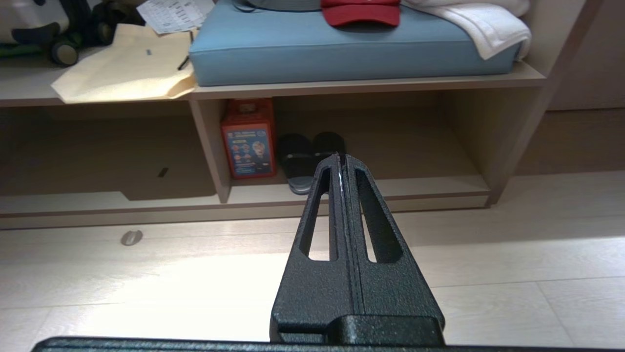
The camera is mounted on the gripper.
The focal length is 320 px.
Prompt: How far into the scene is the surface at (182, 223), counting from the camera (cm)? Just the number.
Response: 96.1

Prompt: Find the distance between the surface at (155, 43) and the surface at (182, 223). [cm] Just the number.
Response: 52.6

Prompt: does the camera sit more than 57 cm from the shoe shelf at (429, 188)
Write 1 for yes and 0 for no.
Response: 1

